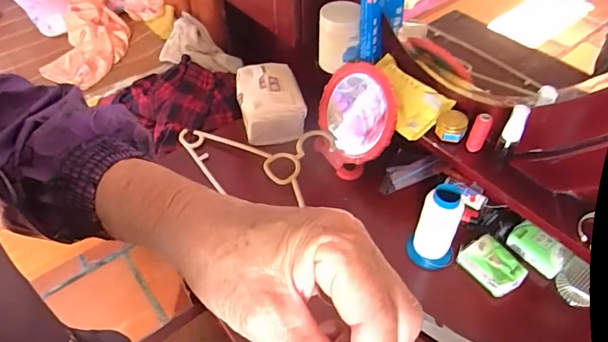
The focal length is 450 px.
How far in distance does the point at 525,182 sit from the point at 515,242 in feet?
0.278

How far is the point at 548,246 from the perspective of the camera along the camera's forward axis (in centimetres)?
57.0

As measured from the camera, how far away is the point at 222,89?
0.935 metres

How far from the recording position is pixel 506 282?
554 millimetres

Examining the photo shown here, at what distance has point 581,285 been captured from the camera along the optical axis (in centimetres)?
52.0

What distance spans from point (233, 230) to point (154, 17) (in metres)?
1.038

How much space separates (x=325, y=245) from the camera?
0.185m

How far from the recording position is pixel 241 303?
187 millimetres

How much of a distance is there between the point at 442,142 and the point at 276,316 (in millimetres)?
470

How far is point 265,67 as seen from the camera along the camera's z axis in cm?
77.1

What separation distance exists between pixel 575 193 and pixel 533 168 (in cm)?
5.4

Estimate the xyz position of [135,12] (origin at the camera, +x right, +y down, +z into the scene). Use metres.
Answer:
(-0.416, -0.391, 1.103)

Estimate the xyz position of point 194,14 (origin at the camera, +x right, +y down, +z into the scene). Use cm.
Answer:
(-24.9, -35.5, 101.3)

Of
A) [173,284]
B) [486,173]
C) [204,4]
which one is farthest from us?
[173,284]

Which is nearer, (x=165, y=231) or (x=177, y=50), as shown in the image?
(x=165, y=231)

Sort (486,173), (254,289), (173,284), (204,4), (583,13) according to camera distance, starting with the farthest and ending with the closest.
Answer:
(583,13) > (173,284) > (204,4) > (486,173) > (254,289)

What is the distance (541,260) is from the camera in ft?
1.875

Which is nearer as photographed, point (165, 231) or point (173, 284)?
point (165, 231)

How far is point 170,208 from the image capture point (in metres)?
0.212

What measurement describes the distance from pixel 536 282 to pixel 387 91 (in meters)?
0.316

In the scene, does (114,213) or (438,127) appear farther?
(438,127)

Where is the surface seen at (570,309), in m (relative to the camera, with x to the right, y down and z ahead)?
(0.333, 0.173, 0.558)

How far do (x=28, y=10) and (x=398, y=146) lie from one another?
3.328 feet
